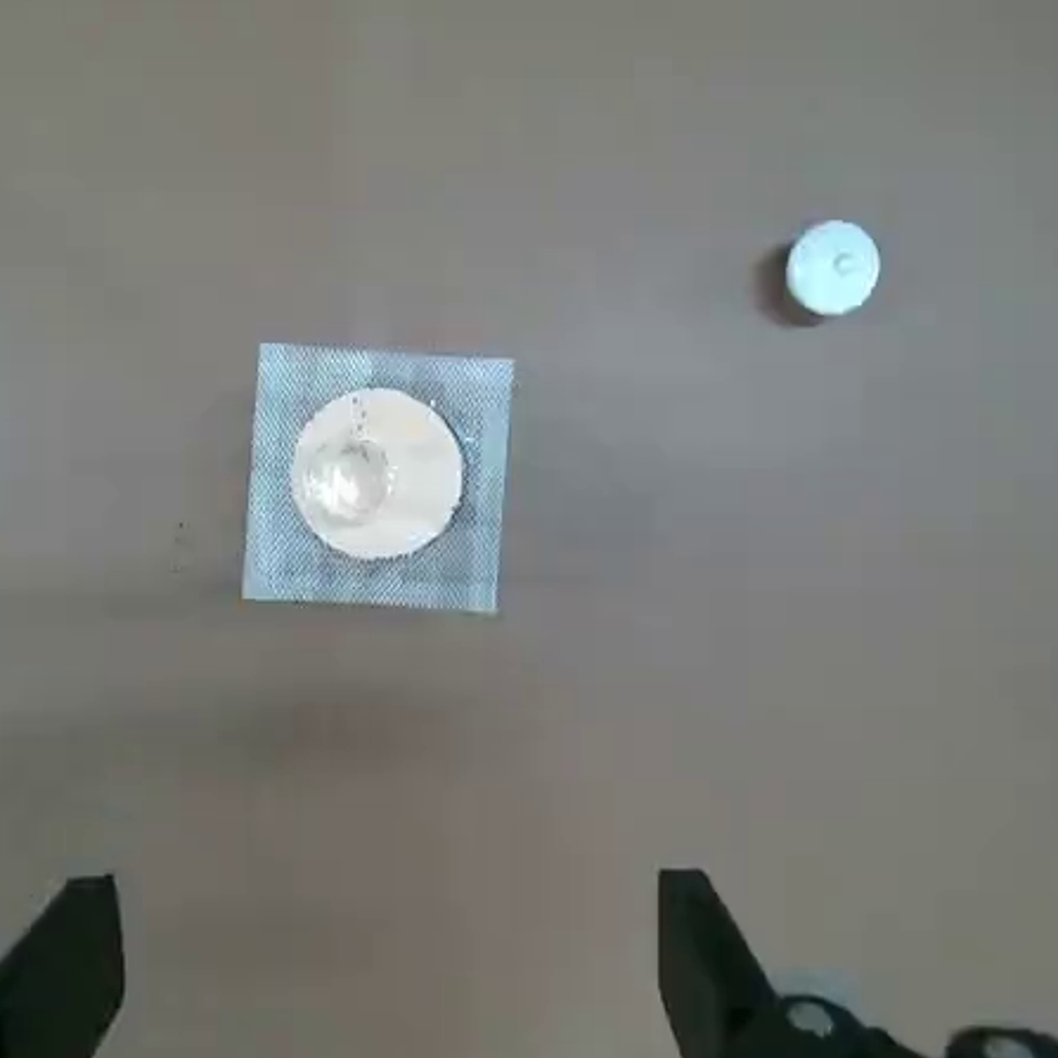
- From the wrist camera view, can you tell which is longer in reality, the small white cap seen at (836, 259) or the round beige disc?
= round beige disc
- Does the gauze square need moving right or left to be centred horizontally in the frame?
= right
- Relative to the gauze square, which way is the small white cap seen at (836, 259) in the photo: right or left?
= right
